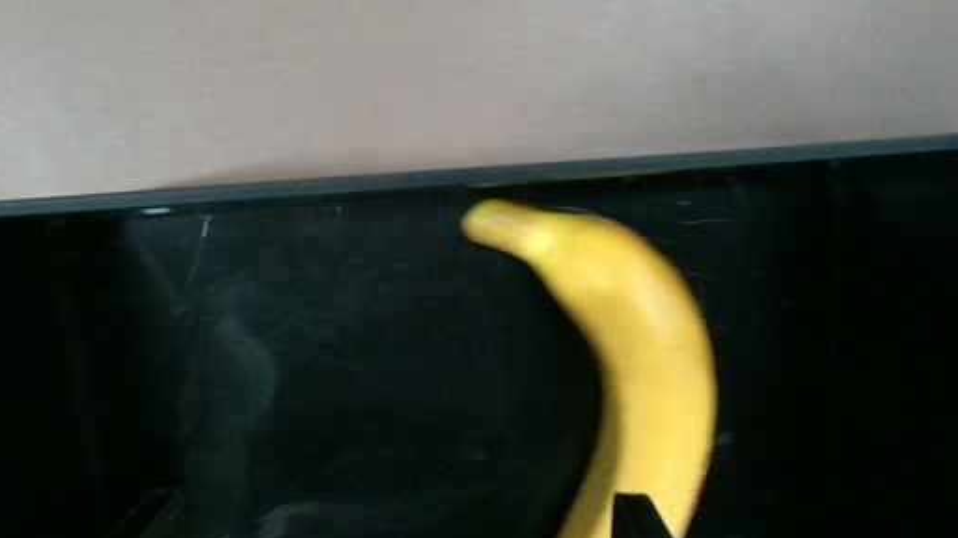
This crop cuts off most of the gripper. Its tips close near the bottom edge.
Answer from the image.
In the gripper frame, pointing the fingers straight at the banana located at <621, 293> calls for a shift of 7.1 cm right and 4.3 cm up.
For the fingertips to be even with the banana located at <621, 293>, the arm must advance 8.6 cm.
